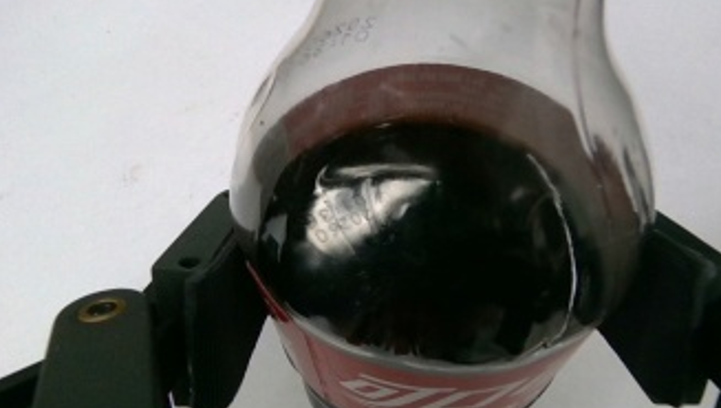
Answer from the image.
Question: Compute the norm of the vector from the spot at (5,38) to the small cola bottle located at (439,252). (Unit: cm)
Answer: That's roughly 34.4 cm.

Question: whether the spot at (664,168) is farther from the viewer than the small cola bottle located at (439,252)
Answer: Yep

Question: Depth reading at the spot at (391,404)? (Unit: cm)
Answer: Around 7.8 cm.

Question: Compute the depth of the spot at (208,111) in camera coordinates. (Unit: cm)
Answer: Roughly 26.2 cm.

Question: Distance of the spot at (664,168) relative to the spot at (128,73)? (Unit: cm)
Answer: The distance is about 29.5 cm.

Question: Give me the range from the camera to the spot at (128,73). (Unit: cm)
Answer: Its depth is about 28.1 cm.

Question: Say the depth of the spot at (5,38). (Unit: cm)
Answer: About 30.2 cm from the camera.

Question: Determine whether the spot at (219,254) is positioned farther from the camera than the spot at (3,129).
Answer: Nope

